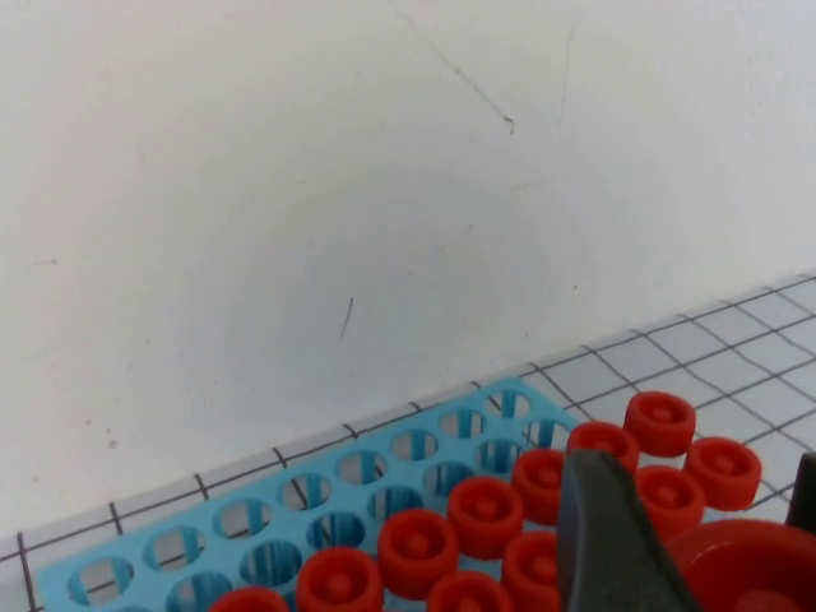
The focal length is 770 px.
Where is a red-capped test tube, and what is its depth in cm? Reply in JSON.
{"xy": [486, 510], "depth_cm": 29.8}
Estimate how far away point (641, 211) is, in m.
0.555
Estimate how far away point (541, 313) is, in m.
0.552
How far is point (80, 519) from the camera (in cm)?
43.8
